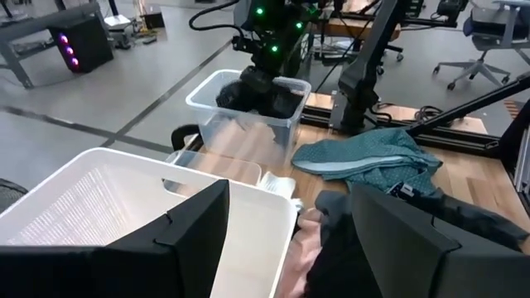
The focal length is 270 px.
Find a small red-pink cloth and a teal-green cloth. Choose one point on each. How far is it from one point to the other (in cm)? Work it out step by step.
Small red-pink cloth: pixel (304, 245), depth ≈ 48.7 cm
Teal-green cloth: pixel (378, 158), depth ≈ 59.8 cm
Difference in the image plane ≈ 23.8 cm
Depth difference = 59.8 - 48.7 = 11.1 cm
Straight-line distance = sqrt(difference in the image plane^2 + depth difference^2) = sqrt(23.8^2 + 11.1^2) = 26.3 cm
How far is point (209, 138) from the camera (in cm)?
65.8
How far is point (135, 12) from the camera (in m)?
4.163
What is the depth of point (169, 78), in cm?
291.8
